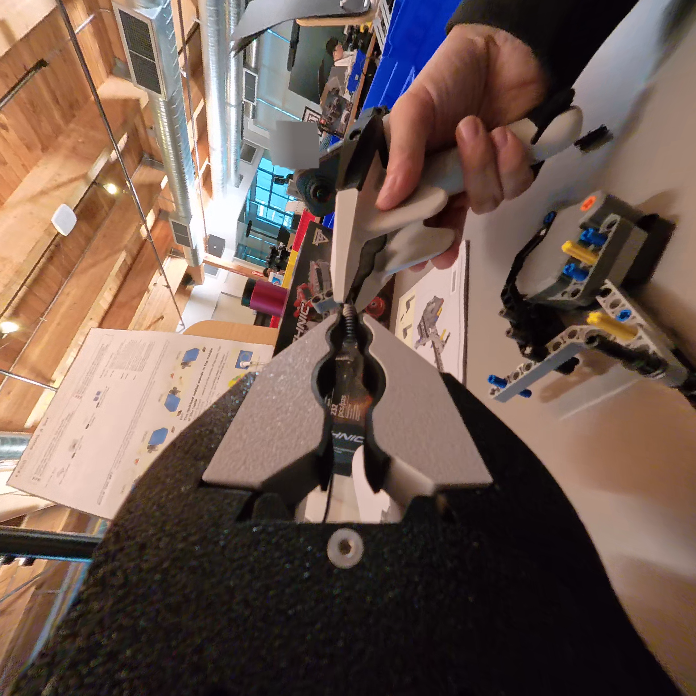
Operator: Would you say the metal spring near [348, 314] is behind the purple cup near [269, 297], depth-wise, from the camera's view?
A) No
B) Yes
Robot: A
Operator: What's the camera depth reading for the light grey holed connector near [322, 300]?
A) 84 mm
B) 581 mm
C) 160 mm
D) 305 mm
Robot: C
Operator: Judge whether point [315, 298] lies more than 400 mm away from the camera.
A) Yes
B) No
Robot: B
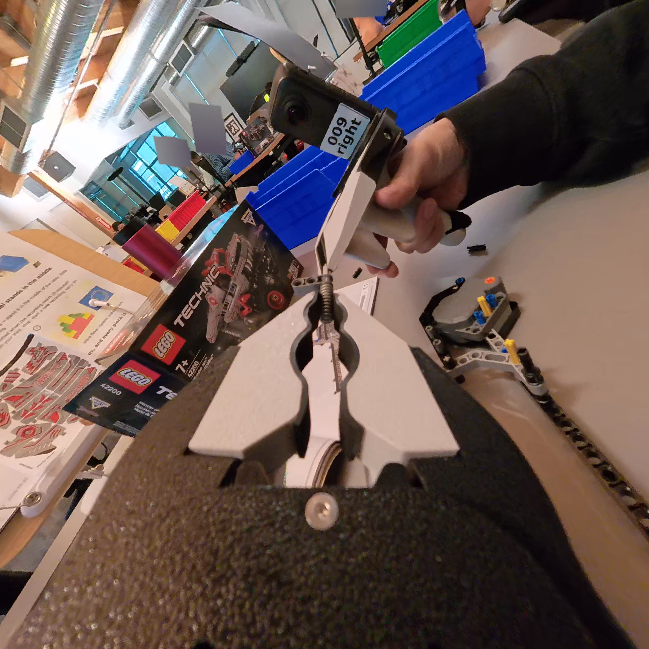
Operator: Would you say the small spring shock absorber near [326, 304] is behind point [209, 462], depth-wise, from the camera's view?
A) Yes
B) No
Robot: A
Operator: What's the camera depth reading for the short grey beam near [308, 282]?
A) 249 mm
B) 157 mm
Robot: B
Operator: Judge whether the loose black pin near [475, 247] lies more than 600 mm away from the camera.
A) No
B) Yes
Robot: A
